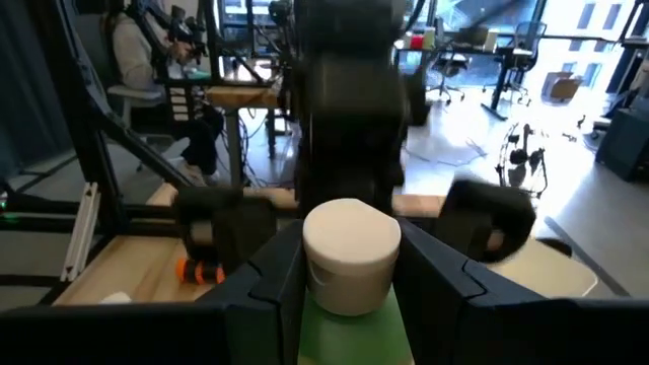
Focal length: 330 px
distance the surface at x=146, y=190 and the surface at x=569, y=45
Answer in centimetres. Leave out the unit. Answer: 497
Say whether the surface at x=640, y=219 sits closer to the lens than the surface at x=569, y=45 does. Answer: yep
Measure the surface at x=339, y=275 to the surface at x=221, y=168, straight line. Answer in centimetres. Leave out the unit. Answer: 204
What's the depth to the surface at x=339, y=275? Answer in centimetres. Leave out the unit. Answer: 8
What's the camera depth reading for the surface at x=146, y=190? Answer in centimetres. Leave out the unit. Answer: 208
